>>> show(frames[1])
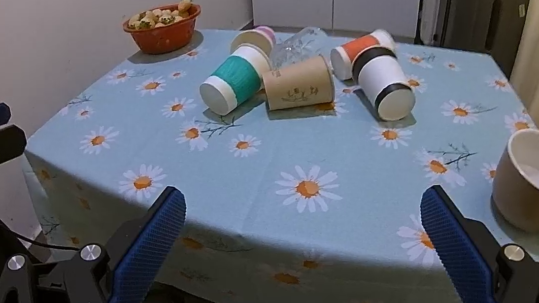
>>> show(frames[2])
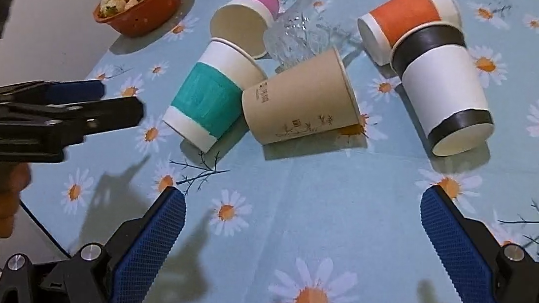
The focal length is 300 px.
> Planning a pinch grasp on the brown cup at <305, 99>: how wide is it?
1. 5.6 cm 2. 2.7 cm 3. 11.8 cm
1
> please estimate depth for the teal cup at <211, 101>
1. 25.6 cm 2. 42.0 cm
1
